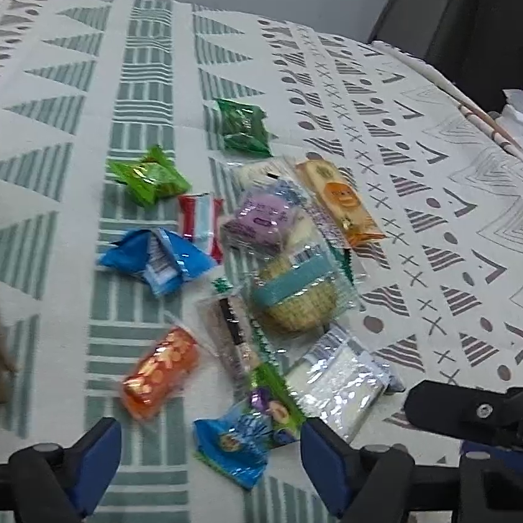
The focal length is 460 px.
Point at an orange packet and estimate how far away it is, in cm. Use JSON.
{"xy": [163, 368], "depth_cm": 22.6}
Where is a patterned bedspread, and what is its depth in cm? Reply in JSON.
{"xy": [66, 82], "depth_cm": 38.0}
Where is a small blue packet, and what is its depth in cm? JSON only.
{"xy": [156, 256], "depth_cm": 25.3}
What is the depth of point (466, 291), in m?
0.338
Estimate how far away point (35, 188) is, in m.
0.292
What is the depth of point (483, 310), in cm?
33.4
